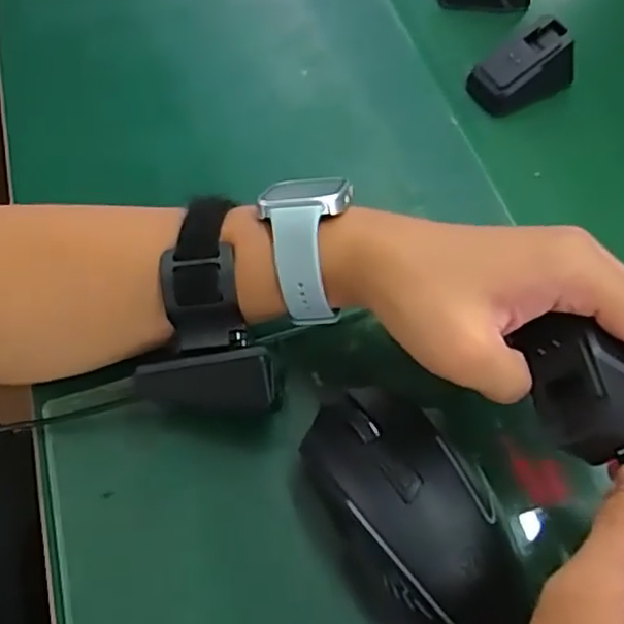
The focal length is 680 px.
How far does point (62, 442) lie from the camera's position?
36.1 centimetres

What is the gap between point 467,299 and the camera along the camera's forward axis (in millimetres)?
270

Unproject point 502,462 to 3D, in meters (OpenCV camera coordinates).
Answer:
(0.095, 0.075, 0.356)

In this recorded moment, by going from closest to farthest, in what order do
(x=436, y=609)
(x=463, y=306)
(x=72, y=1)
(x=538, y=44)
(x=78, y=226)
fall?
1. (x=463, y=306)
2. (x=436, y=609)
3. (x=78, y=226)
4. (x=538, y=44)
5. (x=72, y=1)

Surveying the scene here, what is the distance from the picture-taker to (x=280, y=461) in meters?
0.359

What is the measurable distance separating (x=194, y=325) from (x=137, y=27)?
11.37 inches

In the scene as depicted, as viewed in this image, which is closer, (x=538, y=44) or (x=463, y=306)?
(x=463, y=306)

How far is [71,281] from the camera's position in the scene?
0.324 m

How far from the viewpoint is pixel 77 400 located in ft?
1.194

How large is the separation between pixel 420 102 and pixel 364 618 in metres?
0.318

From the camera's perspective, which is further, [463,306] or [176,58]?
[176,58]

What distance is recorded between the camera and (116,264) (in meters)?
0.322

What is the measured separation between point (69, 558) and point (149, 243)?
16.2 cm

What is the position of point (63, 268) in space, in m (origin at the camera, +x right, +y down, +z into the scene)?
(-0.122, -0.021, 0.324)

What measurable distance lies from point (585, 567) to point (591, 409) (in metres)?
0.056

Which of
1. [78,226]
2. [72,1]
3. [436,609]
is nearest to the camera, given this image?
[436,609]

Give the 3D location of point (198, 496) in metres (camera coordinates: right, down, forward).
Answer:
(-0.059, 0.093, 0.353)

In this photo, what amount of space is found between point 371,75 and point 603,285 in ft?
0.853

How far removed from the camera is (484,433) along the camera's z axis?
359mm

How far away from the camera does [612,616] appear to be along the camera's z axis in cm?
24.8

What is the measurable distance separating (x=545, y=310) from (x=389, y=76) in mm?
252

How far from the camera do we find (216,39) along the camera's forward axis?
492 mm

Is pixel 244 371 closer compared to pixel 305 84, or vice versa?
pixel 244 371
